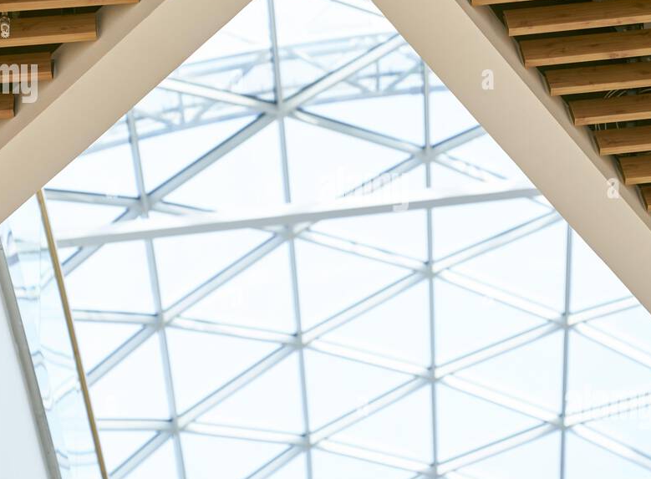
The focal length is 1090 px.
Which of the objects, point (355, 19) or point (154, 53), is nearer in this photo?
point (154, 53)

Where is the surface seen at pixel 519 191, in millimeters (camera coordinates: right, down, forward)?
(2926, -731, 16401)

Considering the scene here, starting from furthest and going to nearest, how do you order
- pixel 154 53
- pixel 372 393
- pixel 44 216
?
pixel 372 393 → pixel 44 216 → pixel 154 53

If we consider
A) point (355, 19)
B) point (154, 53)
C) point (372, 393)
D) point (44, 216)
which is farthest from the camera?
point (372, 393)

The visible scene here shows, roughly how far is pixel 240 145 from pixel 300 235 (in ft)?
6.17

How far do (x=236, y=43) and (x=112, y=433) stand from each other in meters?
7.68

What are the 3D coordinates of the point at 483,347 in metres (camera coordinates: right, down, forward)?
(2.82, 1.93, 19.47)

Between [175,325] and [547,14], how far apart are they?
1282cm

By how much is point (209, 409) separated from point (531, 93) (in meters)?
13.8

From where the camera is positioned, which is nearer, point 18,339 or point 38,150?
point 38,150

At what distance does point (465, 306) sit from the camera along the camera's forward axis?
18.8 metres

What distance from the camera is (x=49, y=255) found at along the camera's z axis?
1001 cm

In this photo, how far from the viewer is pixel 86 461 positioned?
10.9 m

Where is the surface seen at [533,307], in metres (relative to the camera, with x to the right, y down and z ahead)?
(3.63, 1.18, 18.99)

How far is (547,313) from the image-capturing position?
19093mm

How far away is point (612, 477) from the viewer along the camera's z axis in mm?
21676

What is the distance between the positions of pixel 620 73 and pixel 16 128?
3590mm

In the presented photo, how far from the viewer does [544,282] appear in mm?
18857

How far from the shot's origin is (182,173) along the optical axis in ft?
54.6

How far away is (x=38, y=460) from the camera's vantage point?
10190 millimetres

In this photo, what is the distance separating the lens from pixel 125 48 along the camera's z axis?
6298 millimetres

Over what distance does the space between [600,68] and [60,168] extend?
3340 mm

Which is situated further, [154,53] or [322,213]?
[322,213]
